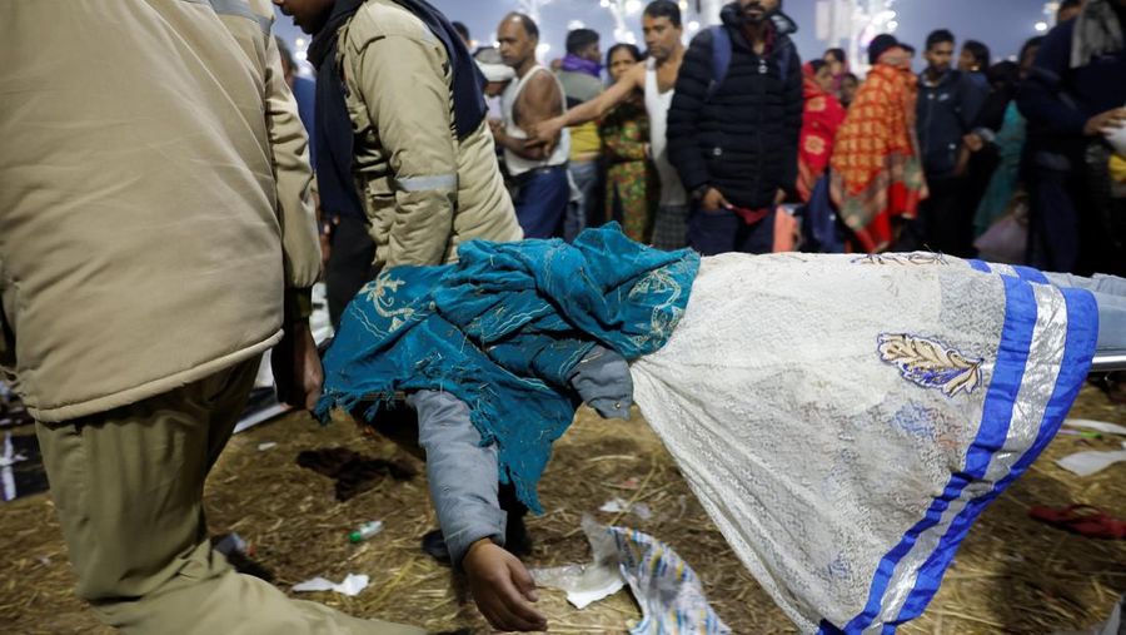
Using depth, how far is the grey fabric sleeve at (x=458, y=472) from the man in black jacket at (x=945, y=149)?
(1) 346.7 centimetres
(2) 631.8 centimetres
(1)
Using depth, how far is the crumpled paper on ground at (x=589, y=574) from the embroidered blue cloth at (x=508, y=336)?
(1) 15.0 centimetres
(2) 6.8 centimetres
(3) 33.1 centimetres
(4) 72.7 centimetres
(4)
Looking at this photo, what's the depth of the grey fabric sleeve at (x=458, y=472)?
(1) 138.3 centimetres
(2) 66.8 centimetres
(1)
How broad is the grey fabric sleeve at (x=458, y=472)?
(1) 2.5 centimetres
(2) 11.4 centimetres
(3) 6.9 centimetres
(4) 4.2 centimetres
(2)
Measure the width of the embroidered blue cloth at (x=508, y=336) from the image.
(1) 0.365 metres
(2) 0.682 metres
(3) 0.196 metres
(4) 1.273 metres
(2)
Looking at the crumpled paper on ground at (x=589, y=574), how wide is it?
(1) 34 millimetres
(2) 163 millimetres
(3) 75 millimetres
(2)
